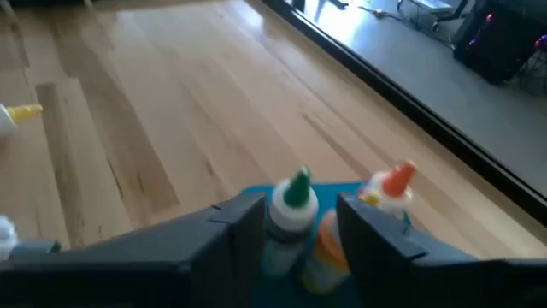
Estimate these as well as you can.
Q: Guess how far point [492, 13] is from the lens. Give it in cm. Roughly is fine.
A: Close to 232cm.
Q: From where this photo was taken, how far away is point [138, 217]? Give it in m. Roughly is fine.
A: Depth: 0.24m.
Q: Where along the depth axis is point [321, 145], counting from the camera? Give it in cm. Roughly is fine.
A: About 34cm.
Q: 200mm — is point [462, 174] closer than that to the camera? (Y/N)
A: N
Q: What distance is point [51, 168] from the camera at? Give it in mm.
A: The depth is 262mm.
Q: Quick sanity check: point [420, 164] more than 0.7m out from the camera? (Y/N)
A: N
